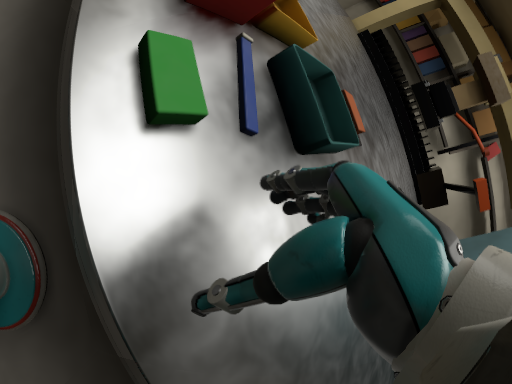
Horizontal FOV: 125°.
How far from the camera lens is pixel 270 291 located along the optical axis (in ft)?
0.215

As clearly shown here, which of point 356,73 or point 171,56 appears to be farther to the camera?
point 356,73

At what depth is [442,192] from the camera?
1.702m

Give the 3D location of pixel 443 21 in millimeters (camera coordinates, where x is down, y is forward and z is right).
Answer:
(-2714, 2136, 2984)

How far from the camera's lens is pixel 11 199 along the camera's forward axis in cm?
51.5

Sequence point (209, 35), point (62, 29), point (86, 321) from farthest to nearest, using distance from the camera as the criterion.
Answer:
point (62, 29), point (86, 321), point (209, 35)

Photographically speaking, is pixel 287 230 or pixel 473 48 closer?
pixel 287 230

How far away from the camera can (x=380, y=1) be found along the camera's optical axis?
8.661ft

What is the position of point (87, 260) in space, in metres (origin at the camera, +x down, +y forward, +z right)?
(0.040, 0.106, -0.097)

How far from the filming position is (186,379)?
109 mm

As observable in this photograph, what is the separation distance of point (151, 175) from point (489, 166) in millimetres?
4405

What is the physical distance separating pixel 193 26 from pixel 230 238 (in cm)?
19.8

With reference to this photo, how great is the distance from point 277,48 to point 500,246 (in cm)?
265.5

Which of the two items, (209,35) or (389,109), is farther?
(389,109)

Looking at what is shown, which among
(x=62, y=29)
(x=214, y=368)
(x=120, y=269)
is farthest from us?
(x=62, y=29)

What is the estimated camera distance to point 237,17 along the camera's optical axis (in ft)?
0.739

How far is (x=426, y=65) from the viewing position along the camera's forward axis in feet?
8.469

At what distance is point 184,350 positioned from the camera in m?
0.115

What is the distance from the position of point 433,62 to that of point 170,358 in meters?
4.241

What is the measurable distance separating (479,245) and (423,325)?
2796 millimetres

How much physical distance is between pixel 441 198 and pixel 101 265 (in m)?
2.436

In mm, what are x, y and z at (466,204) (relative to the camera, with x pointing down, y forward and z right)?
(204, 2726, 3441)

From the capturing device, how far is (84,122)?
0.335 feet
